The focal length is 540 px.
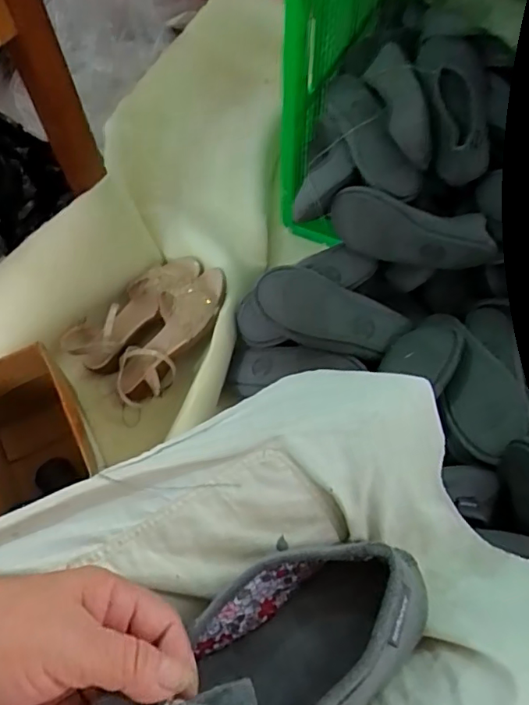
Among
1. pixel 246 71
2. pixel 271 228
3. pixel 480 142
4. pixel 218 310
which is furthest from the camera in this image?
pixel 246 71

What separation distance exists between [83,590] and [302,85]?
0.740 metres

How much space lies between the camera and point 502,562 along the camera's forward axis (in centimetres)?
42.1

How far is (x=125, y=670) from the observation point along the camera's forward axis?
0.774ft

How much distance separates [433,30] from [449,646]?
0.825 metres

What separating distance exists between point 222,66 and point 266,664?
1.264 meters

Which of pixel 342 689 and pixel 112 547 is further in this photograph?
pixel 112 547

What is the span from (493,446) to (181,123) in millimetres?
933

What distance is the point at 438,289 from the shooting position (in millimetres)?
882

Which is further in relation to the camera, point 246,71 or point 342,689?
point 246,71

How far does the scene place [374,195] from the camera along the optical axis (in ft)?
2.515

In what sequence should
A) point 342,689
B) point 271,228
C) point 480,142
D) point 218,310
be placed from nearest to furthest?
point 342,689 → point 480,142 → point 218,310 → point 271,228

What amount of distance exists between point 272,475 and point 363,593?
89mm

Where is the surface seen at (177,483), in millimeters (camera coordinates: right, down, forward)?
(-56, 84, 348)

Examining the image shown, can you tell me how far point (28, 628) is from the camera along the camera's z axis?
8.92 inches

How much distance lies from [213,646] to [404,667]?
0.374 ft

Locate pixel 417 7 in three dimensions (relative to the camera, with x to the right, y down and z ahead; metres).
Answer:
(0.252, -0.568, 0.893)

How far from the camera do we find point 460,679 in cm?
30.4

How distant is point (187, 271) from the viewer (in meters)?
0.880

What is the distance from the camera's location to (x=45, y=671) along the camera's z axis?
223mm

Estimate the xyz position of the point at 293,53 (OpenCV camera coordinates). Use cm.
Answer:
(3.9, -39.8, 72.2)

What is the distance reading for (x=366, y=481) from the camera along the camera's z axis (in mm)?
350

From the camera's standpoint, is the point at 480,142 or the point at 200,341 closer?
the point at 480,142
